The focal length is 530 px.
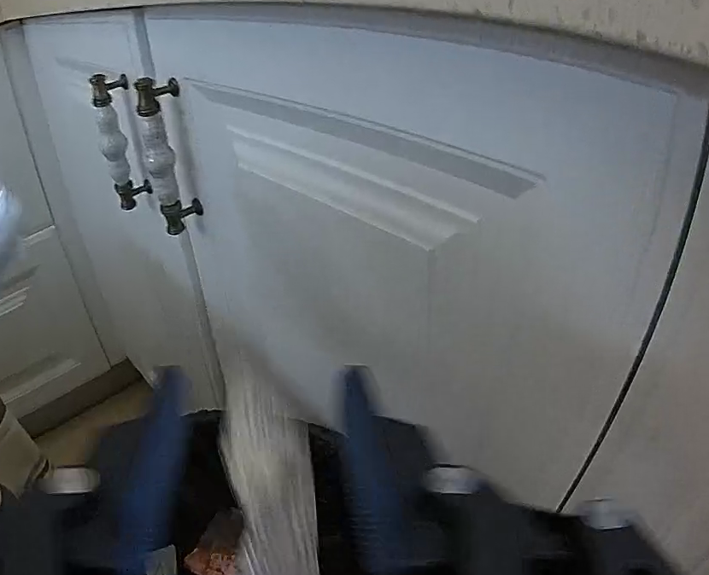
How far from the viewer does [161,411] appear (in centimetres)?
9.6

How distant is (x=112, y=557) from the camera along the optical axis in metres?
0.062

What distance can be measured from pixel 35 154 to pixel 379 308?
2.052 ft

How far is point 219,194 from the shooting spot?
347 millimetres

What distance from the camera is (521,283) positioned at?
203 millimetres

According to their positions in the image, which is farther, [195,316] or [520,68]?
[195,316]

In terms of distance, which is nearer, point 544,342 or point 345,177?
point 544,342

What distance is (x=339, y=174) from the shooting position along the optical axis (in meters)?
0.252

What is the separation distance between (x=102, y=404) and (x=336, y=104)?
907 mm

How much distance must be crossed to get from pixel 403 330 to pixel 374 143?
0.098m

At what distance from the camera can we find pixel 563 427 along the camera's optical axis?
0.716 ft

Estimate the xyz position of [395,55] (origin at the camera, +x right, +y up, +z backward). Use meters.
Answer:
(0.018, 0.088, -0.188)

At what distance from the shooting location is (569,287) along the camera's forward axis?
0.186 m

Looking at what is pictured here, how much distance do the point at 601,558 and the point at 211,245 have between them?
0.368 metres

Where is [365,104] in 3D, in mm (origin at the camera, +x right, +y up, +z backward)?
(6, 77, -214)

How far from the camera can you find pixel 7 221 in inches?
7.00

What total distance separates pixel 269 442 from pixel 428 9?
0.125 meters

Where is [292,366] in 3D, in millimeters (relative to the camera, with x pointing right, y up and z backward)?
(-45, -59, -387)

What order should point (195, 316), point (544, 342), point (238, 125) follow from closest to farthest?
1. point (544, 342)
2. point (238, 125)
3. point (195, 316)

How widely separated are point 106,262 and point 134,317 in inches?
3.54

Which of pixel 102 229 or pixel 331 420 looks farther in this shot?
pixel 102 229

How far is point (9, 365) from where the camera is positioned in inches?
29.40

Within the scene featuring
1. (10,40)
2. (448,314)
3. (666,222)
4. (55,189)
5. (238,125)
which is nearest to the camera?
(666,222)
